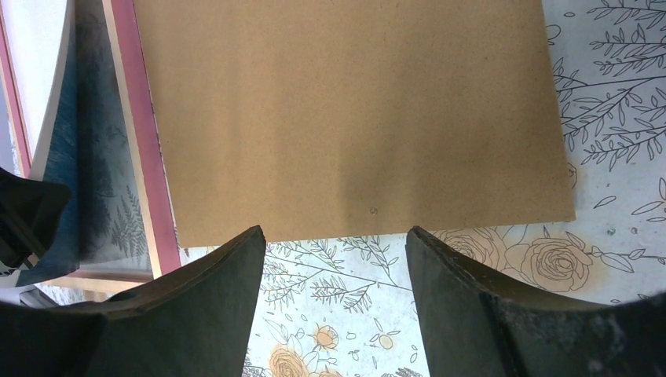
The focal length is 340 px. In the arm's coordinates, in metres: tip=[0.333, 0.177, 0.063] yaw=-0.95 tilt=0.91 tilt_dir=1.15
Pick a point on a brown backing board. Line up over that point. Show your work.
Brown backing board: at (356, 114)
Spot straight below the gripper: (392, 212)
Offset right in the picture ~ -0.023 m
Offset up in the picture ~ 0.057 m
Picture right, in the arm's axes = (cos(yaw), sin(yaw)) = (cos(-0.95), sin(-0.95)) = (0.582, -0.813)
Picture up, in the arm's axes = (-sin(yaw), cos(yaw)) = (0.813, 0.582)
Move = offset right * picture right + offset up * picture up = -0.023 * (0.582, -0.813) + 0.057 * (0.813, 0.582) = (0.033, 0.052) m
Target = tip + move = (0.333, 0.177) + (0.033, 0.052) = (0.366, 0.229) m
Length of the move = sqrt(0.033**2 + 0.052**2) = 0.062 m
Already lined up (within 0.02 m)? 0.062 >= 0.02, so no
